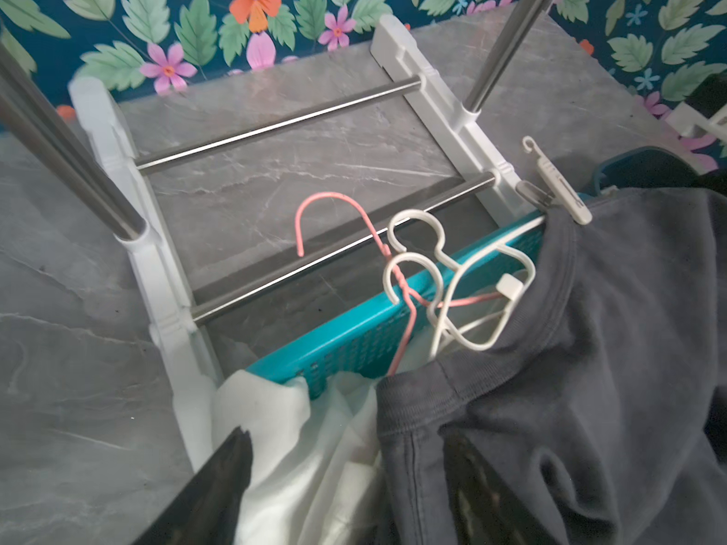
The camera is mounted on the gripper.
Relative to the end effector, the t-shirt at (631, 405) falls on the right.
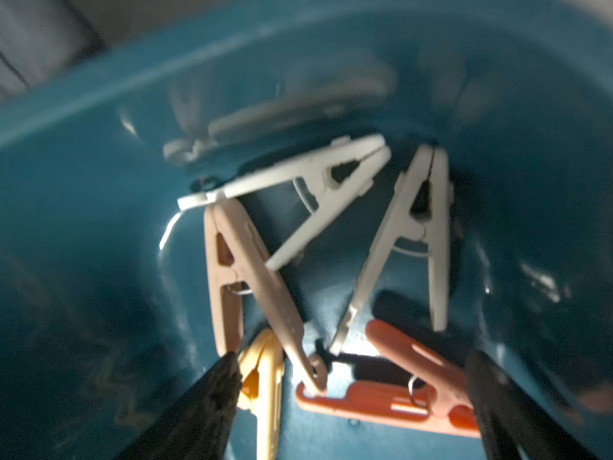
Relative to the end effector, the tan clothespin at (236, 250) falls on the left.
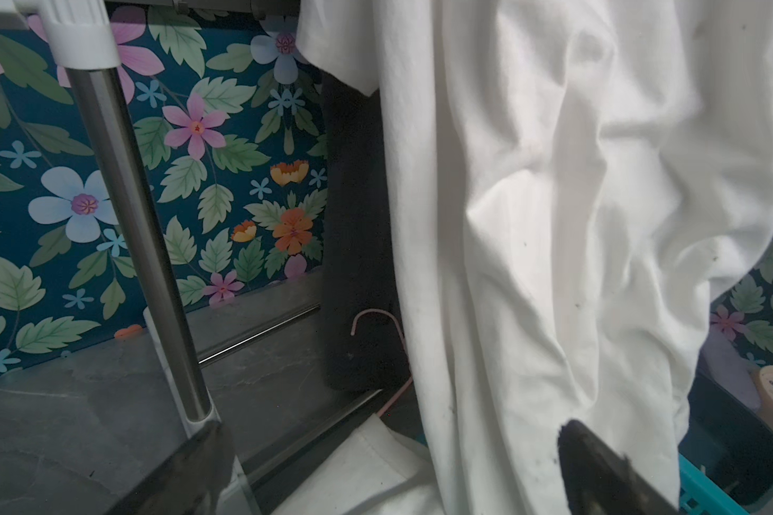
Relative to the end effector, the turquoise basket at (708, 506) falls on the right.
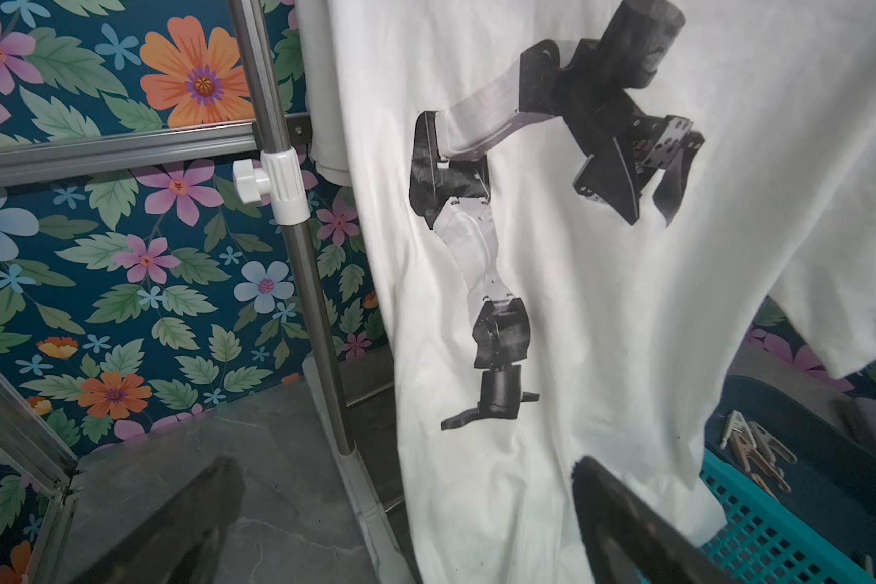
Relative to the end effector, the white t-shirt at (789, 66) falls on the right.
